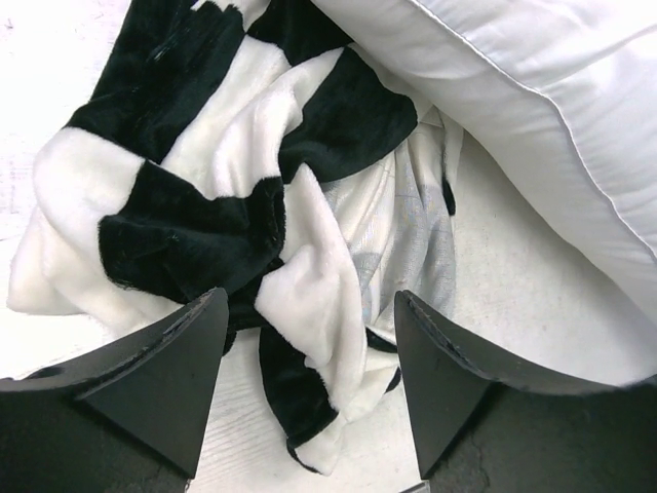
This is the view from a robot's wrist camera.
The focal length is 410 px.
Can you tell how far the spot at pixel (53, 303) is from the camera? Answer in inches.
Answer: 10.2 in.
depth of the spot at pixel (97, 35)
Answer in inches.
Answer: 12.2 in.
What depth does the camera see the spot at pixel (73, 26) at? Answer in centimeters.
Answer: 30.5 cm.
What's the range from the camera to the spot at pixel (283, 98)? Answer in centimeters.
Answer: 27.7 cm.
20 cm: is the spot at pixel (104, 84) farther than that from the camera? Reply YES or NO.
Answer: YES.
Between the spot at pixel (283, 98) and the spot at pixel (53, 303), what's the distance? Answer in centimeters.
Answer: 20.3 cm.
